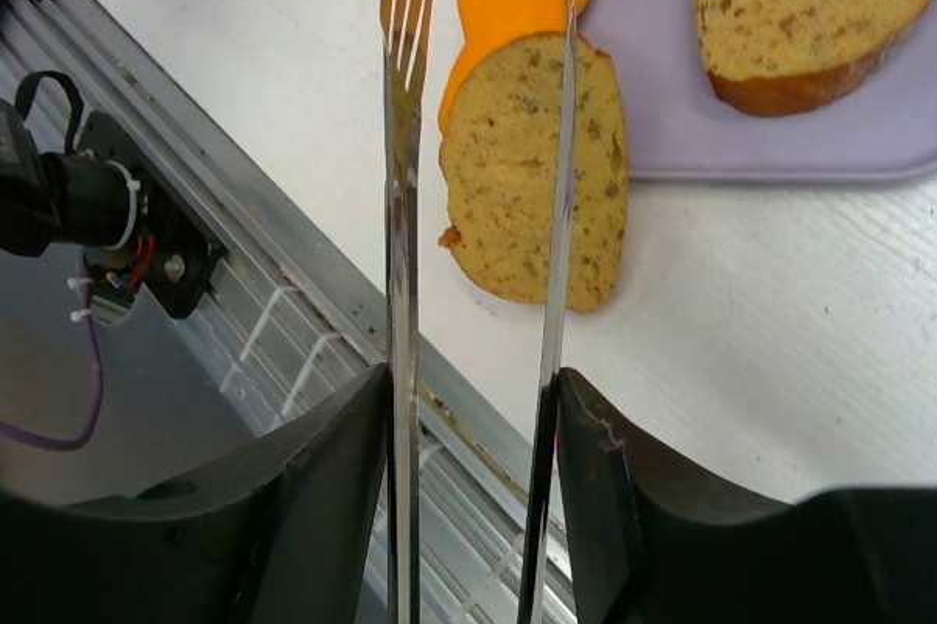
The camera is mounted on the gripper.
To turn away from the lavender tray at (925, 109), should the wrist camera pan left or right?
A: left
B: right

A

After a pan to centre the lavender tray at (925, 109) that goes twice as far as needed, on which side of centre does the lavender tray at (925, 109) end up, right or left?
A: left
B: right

A

